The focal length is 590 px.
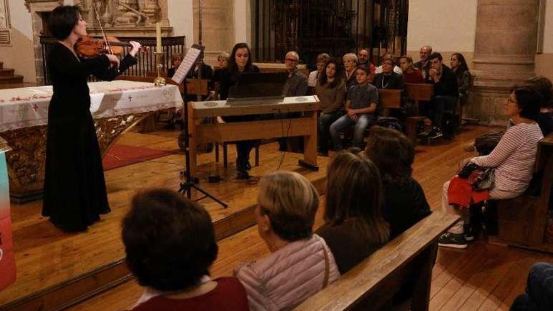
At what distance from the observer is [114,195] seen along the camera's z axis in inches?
185

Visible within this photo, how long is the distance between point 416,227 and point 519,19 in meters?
6.83

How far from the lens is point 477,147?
173 inches

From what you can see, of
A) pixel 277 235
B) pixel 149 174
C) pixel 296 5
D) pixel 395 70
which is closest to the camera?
pixel 277 235

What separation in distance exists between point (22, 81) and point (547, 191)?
12943 millimetres

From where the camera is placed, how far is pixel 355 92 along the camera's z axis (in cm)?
663

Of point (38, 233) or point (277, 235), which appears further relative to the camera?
point (38, 233)

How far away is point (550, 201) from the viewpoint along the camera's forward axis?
4004mm

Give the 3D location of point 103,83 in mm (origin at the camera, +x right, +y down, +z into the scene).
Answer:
(-1598, -667, 5453)

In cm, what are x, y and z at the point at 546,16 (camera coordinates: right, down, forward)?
(392, -203, 858)

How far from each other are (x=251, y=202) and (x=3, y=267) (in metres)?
2.30

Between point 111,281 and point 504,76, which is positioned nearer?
point 111,281

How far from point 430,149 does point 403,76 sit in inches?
44.0

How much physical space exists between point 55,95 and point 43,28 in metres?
10.9

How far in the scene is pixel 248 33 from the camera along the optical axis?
11391 millimetres

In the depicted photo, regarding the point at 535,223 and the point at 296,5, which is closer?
the point at 535,223

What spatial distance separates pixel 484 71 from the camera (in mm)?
8625

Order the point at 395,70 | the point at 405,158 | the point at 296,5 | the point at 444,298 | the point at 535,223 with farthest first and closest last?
the point at 296,5
the point at 395,70
the point at 535,223
the point at 444,298
the point at 405,158

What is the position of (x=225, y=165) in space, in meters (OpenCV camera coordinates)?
(-0.48, 0.10, 5.64)

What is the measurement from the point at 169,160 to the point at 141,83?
0.97m

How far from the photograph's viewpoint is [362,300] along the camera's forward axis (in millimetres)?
1803

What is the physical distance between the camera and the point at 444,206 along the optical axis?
4152 millimetres

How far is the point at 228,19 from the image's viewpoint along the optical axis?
11.2 m
